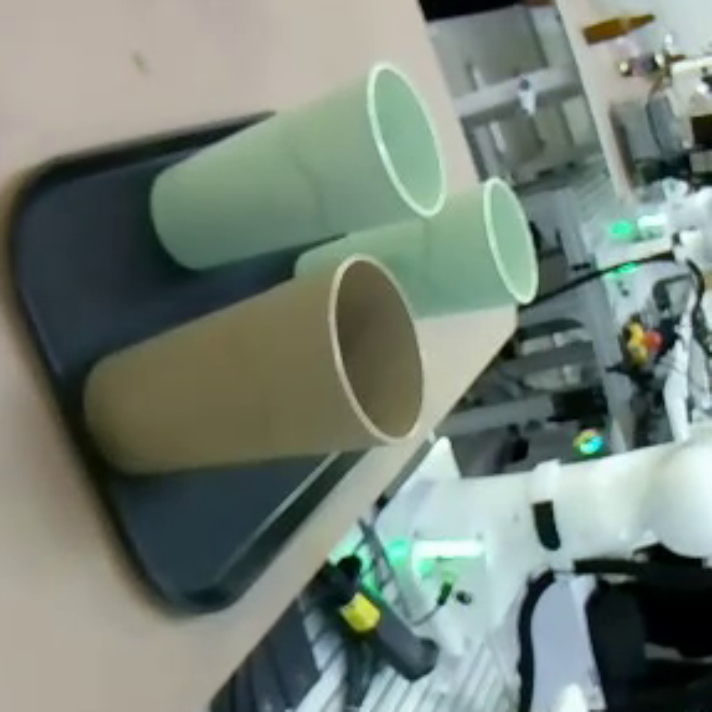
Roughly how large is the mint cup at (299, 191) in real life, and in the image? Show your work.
Actual span ≈ 16.3 cm
Opposite edges: (172, 253), (433, 126)
Apparent span = √((433 − 172)² + (253 − 126)²) = 290 px
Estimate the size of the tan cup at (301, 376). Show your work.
Actual span ≈ 16.3 cm
Opposite edges: (102, 451), (415, 334)
Apparent span = √((415 − 102)² + (451 − 334)²) = 334 px
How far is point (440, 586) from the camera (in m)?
1.04
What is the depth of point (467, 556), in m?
1.09
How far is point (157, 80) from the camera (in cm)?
50.3
